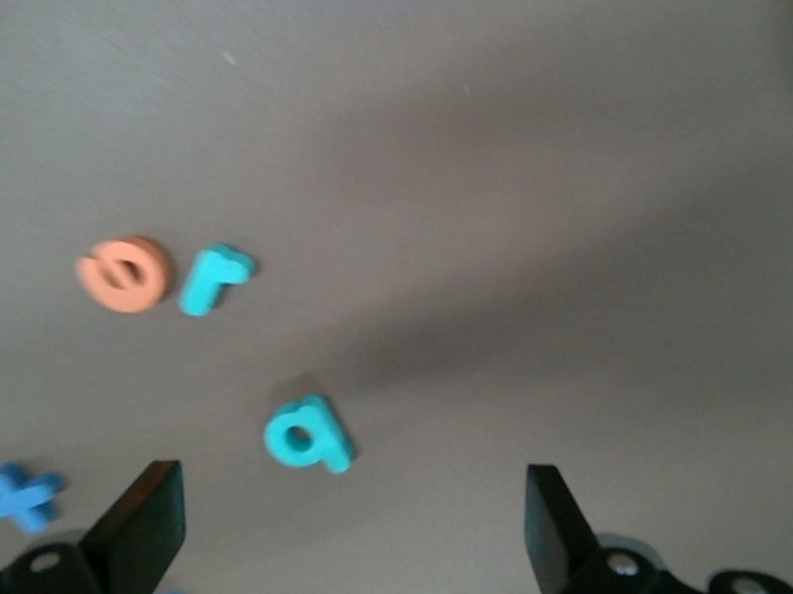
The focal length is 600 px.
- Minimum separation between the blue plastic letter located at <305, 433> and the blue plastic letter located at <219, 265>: 4 cm
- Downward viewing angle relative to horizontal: 67 degrees
